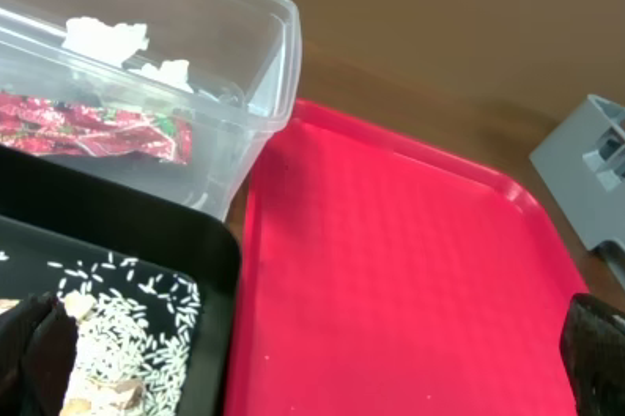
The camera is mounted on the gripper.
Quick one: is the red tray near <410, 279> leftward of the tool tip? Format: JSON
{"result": false}
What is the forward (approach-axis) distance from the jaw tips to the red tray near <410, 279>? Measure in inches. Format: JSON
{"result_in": 8.4}
